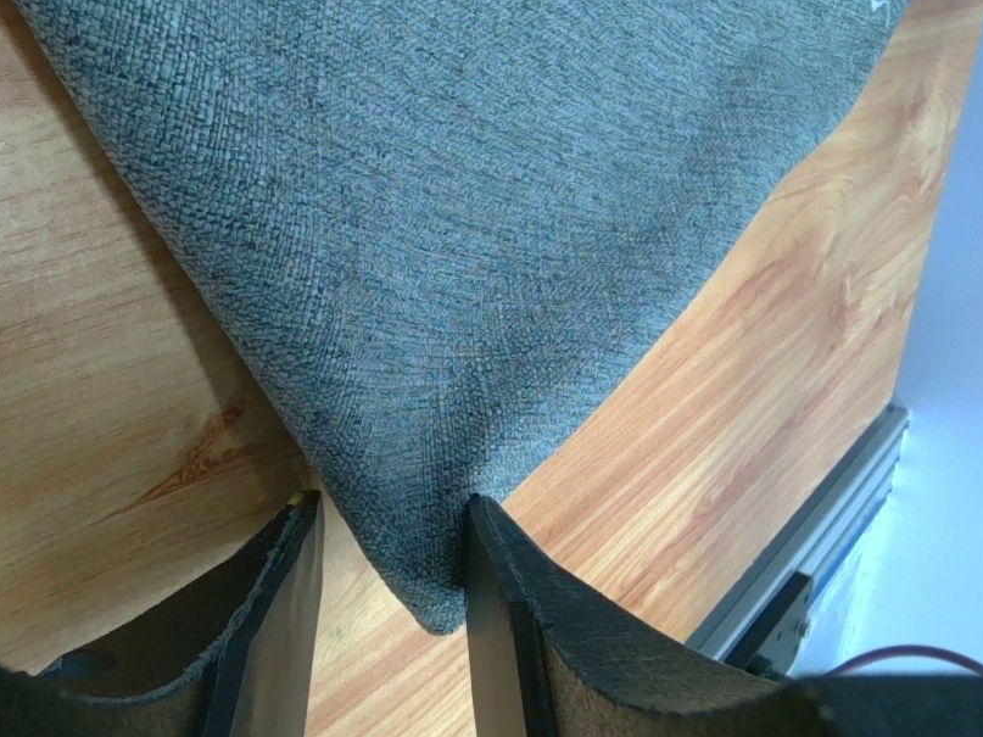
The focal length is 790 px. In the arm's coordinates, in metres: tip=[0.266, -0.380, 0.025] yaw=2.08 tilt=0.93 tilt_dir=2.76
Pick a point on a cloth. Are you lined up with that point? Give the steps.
Cloth: pixel (452, 158)
Where the gripper would land, going straight down: (392, 515)
Offset right in the image ~ 0.019 m
Offset up in the image ~ 0.064 m
Image right, in the arm's axes = (cos(yaw), sin(yaw)) = (cos(2.08), sin(2.08)) = (-0.487, 0.873)
Image up, in the arm's axes = (-sin(yaw), cos(yaw)) = (-0.873, -0.487)
Move = offset right * image right + offset up * image up = 0.019 * (-0.487, 0.873) + 0.064 * (-0.873, -0.487) = (-0.065, -0.015) m
Goal = tip + move = (0.266, -0.380) + (-0.065, -0.015) = (0.201, -0.395) m
Length of the move = sqrt((-0.065)**2 + (-0.015)**2) = 0.067 m
Lined up (within 0.02 m)? 0.067 >= 0.02, so no
